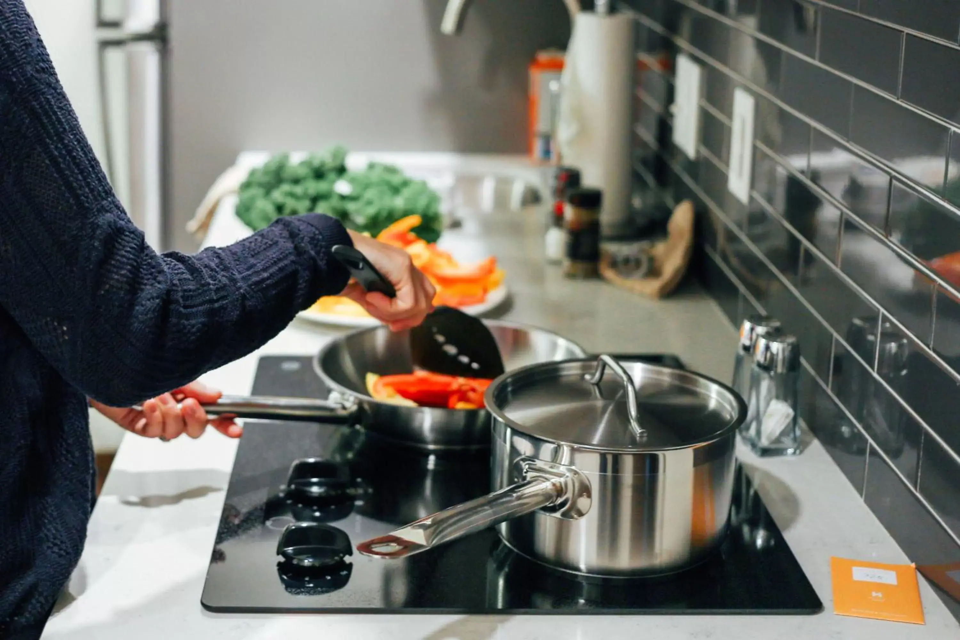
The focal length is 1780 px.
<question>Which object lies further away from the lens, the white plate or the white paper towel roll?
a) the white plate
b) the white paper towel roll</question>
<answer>b)</answer>
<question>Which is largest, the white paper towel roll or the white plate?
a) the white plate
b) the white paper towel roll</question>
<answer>b)</answer>
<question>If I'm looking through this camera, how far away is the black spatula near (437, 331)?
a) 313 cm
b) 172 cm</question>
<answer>b)</answer>
